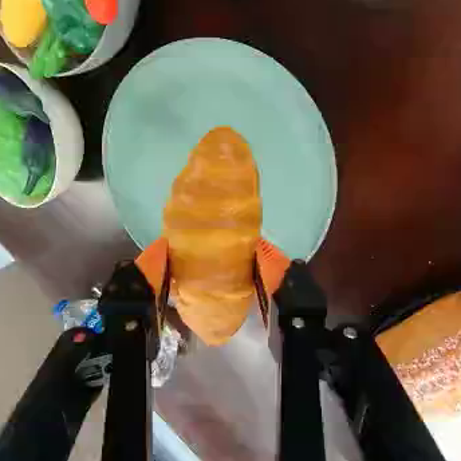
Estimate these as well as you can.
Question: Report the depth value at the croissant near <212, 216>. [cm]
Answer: 16.3 cm

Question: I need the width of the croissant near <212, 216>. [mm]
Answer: 50 mm

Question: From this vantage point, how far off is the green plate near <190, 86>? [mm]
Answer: 304 mm

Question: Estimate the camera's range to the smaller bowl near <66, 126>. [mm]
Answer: 344 mm

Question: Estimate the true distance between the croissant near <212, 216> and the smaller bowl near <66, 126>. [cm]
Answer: 25.5 cm

